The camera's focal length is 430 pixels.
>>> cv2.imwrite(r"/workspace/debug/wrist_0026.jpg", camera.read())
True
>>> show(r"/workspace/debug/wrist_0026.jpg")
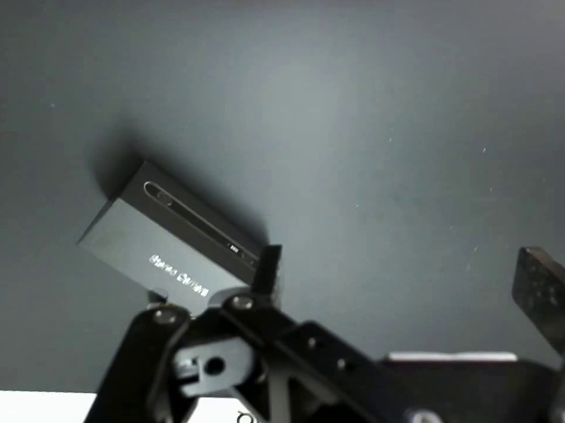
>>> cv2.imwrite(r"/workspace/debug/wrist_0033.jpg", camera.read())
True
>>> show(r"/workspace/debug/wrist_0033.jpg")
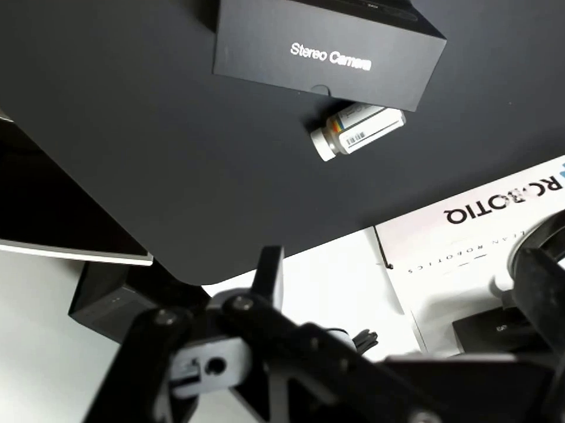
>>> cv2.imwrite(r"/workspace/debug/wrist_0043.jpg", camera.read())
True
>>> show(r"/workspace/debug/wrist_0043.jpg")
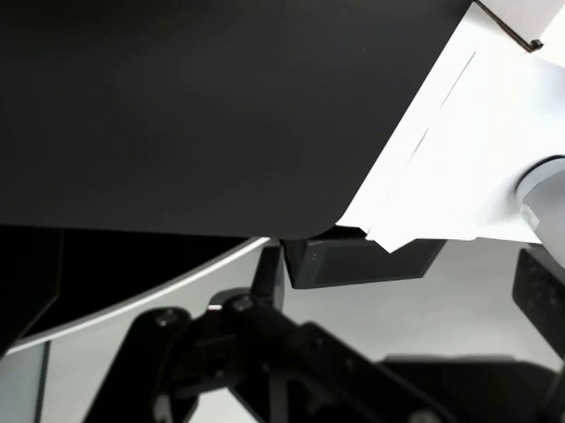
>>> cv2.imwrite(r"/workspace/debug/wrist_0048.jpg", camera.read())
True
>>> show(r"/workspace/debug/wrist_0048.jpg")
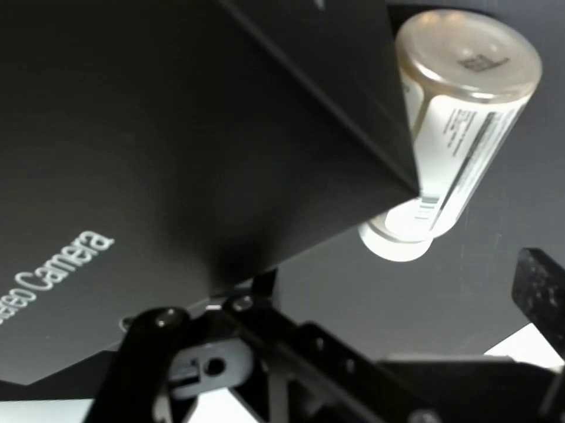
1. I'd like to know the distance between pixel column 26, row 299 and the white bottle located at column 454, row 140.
147mm
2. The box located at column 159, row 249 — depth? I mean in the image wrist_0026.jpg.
465mm
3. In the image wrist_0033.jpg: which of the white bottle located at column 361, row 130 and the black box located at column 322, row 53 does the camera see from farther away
the white bottle
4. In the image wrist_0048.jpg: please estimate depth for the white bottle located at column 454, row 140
149mm
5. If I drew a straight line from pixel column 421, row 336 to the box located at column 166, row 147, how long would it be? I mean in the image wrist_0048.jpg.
394mm
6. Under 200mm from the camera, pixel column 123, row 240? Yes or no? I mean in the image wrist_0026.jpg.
no
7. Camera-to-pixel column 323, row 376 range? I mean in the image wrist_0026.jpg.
81mm
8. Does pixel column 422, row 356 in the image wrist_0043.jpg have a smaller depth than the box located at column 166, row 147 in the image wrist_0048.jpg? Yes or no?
no
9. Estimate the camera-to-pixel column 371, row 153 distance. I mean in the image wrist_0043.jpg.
477mm
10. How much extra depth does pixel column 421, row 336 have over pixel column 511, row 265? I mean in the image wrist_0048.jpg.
115mm
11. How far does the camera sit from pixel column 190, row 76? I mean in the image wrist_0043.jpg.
371mm
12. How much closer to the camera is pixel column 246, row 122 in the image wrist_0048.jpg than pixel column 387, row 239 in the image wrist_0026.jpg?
505mm
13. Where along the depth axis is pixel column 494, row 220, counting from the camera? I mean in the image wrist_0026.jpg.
575mm
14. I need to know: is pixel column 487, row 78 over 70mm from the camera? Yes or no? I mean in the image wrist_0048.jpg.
yes
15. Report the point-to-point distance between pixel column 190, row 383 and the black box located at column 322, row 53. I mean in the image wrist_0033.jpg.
329mm
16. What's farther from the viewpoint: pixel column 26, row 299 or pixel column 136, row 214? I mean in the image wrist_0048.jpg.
pixel column 26, row 299
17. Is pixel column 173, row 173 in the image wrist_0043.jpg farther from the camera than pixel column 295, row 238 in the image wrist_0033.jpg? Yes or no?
no
